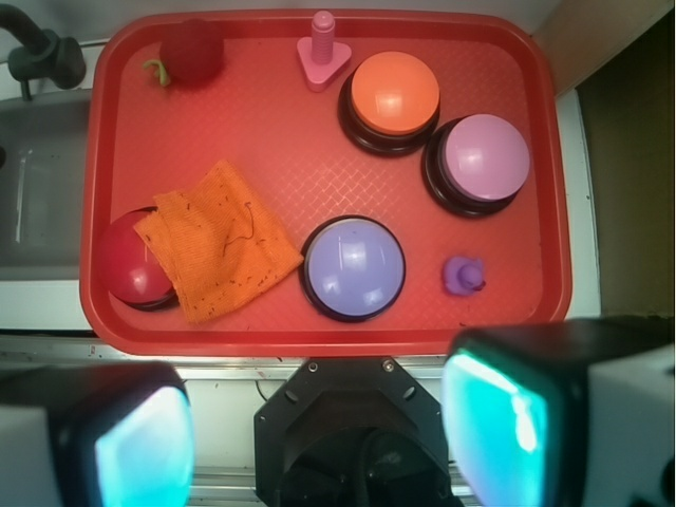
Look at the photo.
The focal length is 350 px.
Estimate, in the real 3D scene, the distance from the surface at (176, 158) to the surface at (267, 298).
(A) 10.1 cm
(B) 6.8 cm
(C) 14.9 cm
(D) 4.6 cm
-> C
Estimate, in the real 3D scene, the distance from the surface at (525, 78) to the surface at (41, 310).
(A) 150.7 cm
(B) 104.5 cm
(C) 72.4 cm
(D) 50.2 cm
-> D
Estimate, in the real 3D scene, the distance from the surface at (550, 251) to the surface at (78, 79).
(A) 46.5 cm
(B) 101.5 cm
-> A
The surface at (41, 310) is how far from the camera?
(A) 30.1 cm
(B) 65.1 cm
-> A
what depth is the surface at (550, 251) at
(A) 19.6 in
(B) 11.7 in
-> B
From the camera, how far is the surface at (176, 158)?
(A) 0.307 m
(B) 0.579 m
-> A
